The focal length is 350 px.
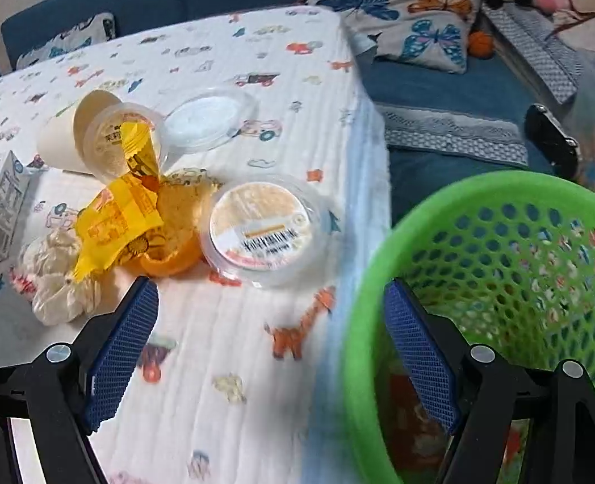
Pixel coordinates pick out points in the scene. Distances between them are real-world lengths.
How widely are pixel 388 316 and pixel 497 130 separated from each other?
0.748 m

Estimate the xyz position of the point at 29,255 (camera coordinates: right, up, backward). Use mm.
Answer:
(-164, -15, -170)

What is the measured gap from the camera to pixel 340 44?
0.362 metres

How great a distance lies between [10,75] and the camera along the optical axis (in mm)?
503

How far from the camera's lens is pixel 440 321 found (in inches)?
3.68

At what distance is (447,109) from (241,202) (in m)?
0.730

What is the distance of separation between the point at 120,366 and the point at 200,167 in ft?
0.673

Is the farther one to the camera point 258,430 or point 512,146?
point 512,146

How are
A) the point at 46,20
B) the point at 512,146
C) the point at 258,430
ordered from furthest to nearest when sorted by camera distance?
1. the point at 46,20
2. the point at 512,146
3. the point at 258,430

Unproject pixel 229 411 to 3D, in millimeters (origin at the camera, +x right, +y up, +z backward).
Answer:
(-32, -88, -162)

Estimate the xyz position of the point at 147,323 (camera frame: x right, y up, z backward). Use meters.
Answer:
(-0.047, -0.028, -0.104)

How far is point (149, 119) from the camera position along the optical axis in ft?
0.802

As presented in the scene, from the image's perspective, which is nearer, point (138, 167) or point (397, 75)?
point (138, 167)

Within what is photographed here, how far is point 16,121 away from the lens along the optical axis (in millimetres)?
366

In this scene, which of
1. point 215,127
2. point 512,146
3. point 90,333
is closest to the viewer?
point 90,333

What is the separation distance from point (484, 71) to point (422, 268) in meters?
0.899

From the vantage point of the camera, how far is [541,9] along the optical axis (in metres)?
0.650

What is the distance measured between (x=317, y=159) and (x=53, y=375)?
223 mm

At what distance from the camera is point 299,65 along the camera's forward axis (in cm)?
34.0

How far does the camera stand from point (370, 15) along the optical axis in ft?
2.803

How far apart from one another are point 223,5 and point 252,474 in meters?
1.295

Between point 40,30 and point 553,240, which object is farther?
point 40,30

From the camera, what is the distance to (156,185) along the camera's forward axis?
7.99 inches
